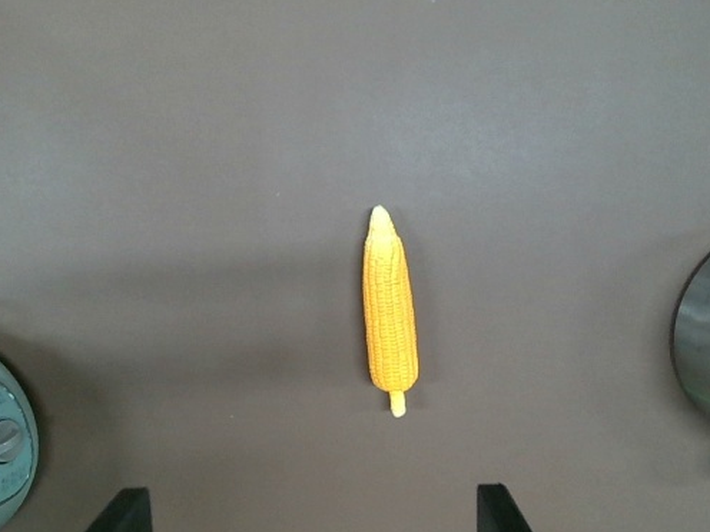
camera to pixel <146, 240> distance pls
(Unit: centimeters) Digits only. 55.9
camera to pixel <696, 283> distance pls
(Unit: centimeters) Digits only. 54.2
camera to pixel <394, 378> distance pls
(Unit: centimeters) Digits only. 53.7
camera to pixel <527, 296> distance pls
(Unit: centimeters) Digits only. 56.3
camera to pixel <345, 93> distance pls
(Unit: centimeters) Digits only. 53.8
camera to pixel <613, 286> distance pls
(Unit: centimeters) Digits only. 55.7
